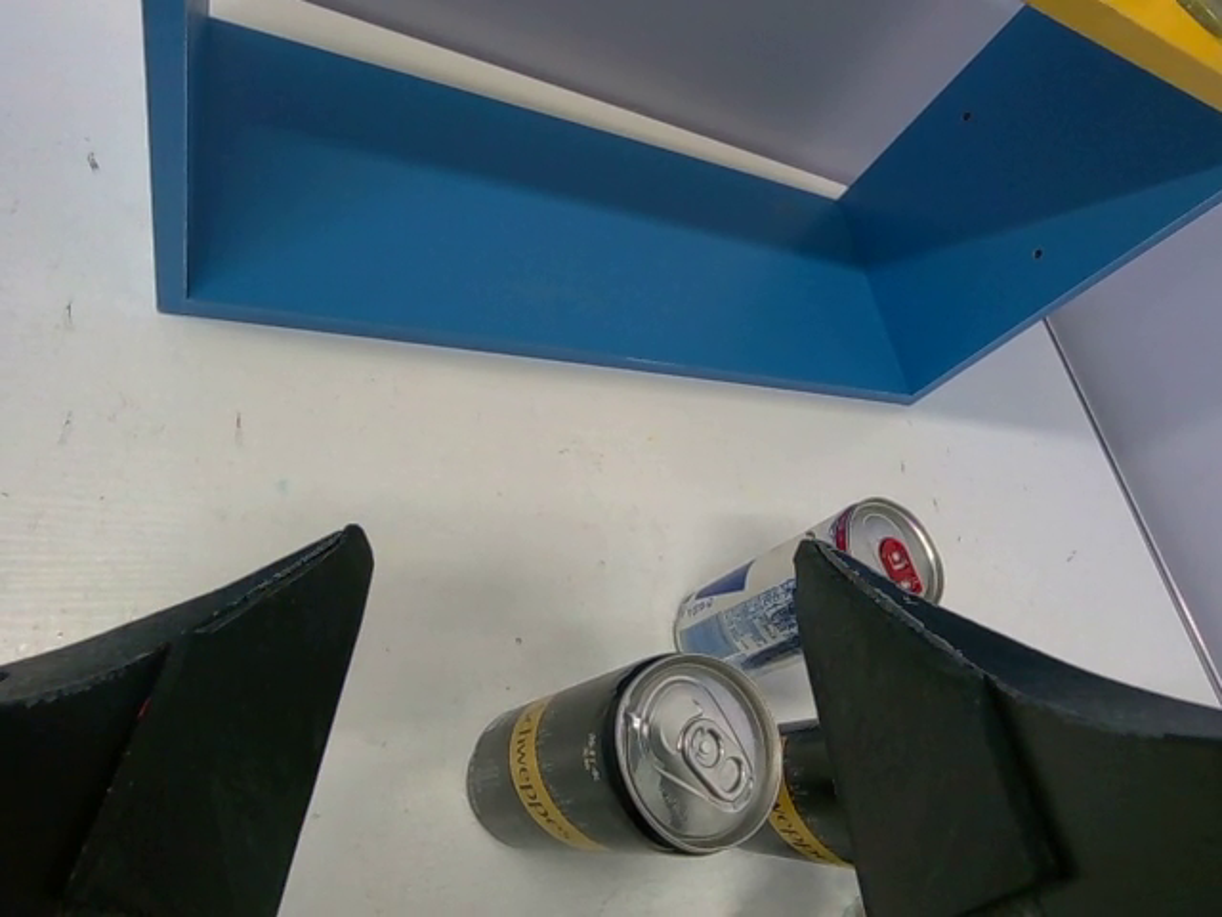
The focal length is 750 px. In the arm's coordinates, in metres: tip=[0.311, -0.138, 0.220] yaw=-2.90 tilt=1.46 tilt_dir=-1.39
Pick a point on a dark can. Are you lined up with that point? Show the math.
Dark can: pixel (652, 755)
Going straight down, the gripper lands at: (362, 741)
Offset right in the picture ≈ 0.054 m
Offset up in the picture ≈ -0.023 m
Picture right, in the arm's axes = (cos(yaw), sin(yaw)) = (cos(-2.90), sin(-2.90)) = (-0.971, -0.239)
Picture up, in the arm's axes = (-sin(yaw), cos(yaw)) = (0.239, -0.971)
Move = offset right * picture right + offset up * picture up = 0.054 * (-0.971, -0.239) + (-0.023) * (0.239, -0.971) = (-0.058, 0.009) m
New position = tip + move = (0.311, -0.138) + (-0.058, 0.009) = (0.253, -0.129) m
Length of the move = sqrt((-0.058)^2 + 0.009^2) = 0.059 m
Lined up (within 0.02 m)? 0.059 >= 0.02, so no
